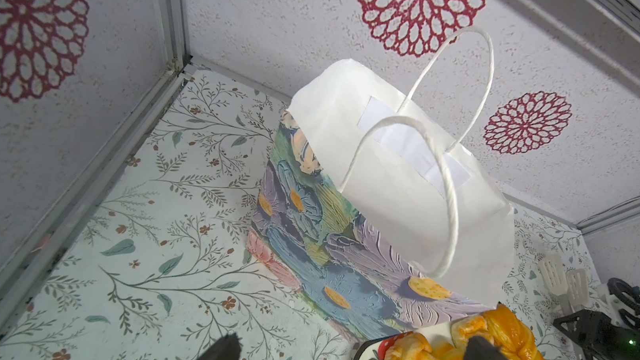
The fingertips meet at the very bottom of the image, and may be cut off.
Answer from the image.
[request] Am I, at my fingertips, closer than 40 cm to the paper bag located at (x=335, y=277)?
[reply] yes
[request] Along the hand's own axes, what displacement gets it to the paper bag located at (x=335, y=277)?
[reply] left: 1.4 cm / down: 9.7 cm / forward: 14.4 cm
